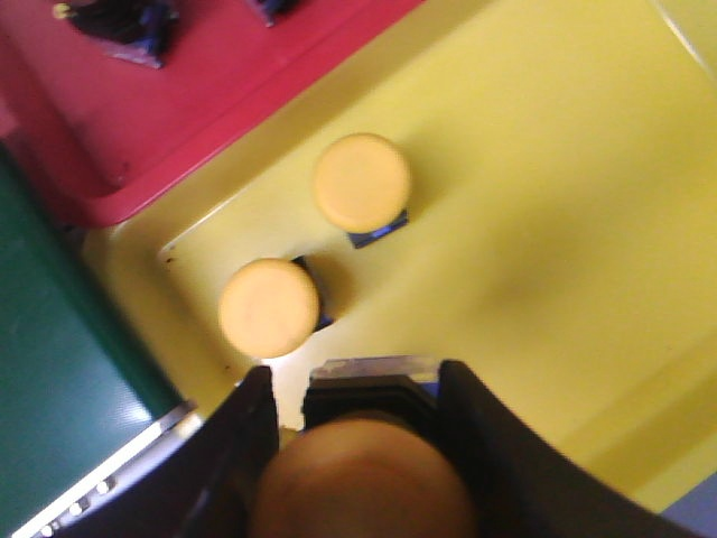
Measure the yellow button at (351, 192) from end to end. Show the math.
Physical size ≈ 3.7 cm
Endpoints: (327, 217), (396, 148)
Size in pixels = √((396 − 327)² + (217 − 148)²) = 98 px
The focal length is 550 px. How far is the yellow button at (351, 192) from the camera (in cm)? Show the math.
Depth = focal length × physical size / size in pixels = 550 × 3.7 / 98 = 20.8 cm
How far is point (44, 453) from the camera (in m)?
0.22
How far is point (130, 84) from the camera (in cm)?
29.3
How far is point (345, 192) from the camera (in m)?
0.21
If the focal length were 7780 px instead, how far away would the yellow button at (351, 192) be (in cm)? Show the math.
Depth = focal length × physical size / size in pixels = 7780 × 3.7 / 98 = 293.7 cm
